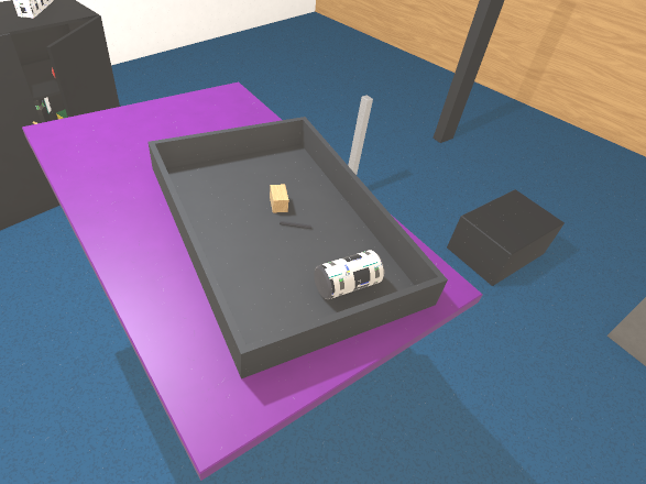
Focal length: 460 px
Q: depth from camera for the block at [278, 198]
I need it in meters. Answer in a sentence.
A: The depth is 1.01 m.
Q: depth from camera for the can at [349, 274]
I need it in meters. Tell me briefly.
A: 0.84 m.
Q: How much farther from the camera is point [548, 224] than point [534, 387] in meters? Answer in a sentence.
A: My estimate is 0.40 m.
